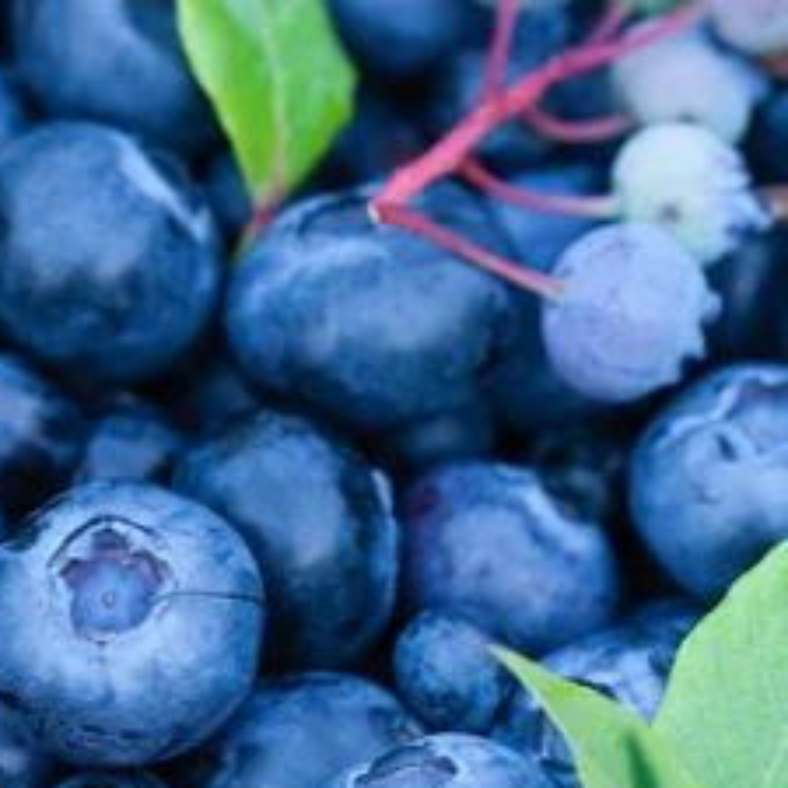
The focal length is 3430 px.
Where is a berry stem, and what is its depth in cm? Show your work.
Pixel: (467, 250)
Edge pixels: (372, 204), (562, 295)
Size in the image = √((562 − 372)² + (295 − 204)²) = 211 px
Physical size ≈ 1.2 cm
Distance from the camera = focal length × physical size / size in the image = 3430 × 1.2 / 211 = 19.5 cm
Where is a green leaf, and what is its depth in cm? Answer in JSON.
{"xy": [250, 8], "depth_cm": 21.2}
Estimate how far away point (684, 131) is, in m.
0.208
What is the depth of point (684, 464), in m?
0.200
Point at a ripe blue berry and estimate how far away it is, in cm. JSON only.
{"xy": [120, 625], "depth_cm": 18.3}
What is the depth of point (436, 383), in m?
0.199
